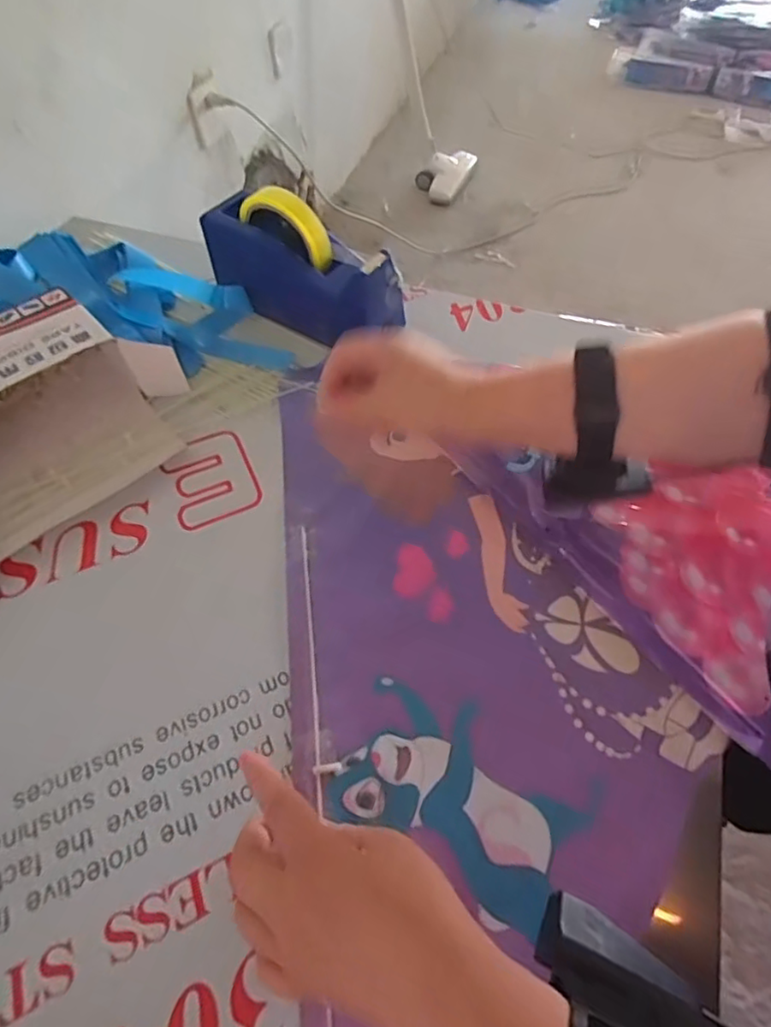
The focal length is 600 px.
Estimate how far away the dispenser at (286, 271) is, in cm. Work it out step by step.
Edge pixels: (202, 233), (405, 321)
Actual span ~ 21.5 cm
Apparent span = sqrt((405 - 202)**2 + (321 - 233)**2) = 221 px
Depth = focal length * actual span / apparent span = 600 * 21.5 / 221 = 58.4 cm
